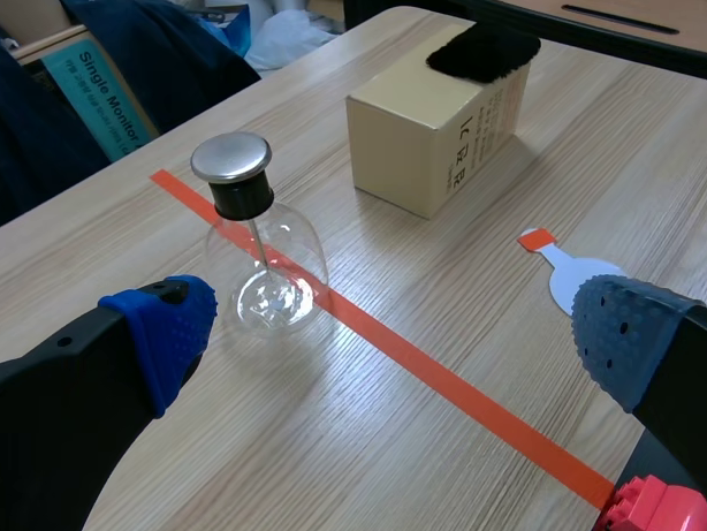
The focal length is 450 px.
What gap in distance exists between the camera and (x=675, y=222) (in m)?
0.412

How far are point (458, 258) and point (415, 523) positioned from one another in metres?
0.220

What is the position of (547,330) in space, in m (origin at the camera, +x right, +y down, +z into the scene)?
(0.153, 0.051, 0.353)

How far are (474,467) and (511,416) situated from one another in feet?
0.149

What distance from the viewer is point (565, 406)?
12.33 inches

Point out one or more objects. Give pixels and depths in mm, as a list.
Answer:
- flask (257,255): 324 mm

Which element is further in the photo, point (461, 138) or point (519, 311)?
point (461, 138)

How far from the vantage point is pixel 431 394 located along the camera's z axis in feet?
1.075

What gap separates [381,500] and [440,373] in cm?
9.9

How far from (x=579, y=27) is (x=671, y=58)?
0.437ft

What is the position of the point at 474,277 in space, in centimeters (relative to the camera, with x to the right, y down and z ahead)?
(10.5, 1.0, 39.2)

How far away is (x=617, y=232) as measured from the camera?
1.348 feet

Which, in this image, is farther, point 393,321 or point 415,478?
point 393,321

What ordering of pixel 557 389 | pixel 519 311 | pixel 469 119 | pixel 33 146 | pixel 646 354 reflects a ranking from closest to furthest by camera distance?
pixel 646 354 < pixel 557 389 < pixel 519 311 < pixel 469 119 < pixel 33 146

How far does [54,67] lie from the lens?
53.3cm

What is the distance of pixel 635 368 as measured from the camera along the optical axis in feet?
0.299

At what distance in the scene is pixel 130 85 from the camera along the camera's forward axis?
57.3 cm

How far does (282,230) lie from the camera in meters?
0.325
